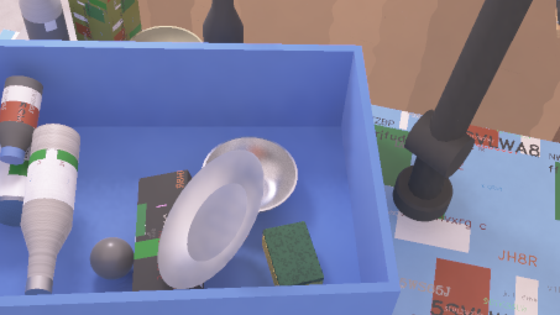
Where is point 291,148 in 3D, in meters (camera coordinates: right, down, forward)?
(0.018, -0.013, 1.201)

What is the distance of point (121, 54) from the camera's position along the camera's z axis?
42.93 inches

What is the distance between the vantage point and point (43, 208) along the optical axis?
3.173 ft

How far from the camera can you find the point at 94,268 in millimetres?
1018

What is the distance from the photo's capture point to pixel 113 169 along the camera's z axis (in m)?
1.16

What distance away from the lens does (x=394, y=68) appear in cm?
169.2

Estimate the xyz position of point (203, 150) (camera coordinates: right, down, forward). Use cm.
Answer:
(-11.6, -1.1, 119.0)

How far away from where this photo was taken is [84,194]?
3.707 ft

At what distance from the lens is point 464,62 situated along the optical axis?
37.29 inches

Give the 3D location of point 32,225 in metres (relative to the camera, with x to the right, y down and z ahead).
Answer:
(-0.298, 0.084, 0.960)

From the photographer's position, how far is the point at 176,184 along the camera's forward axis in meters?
1.05

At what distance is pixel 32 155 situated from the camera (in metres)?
1.02
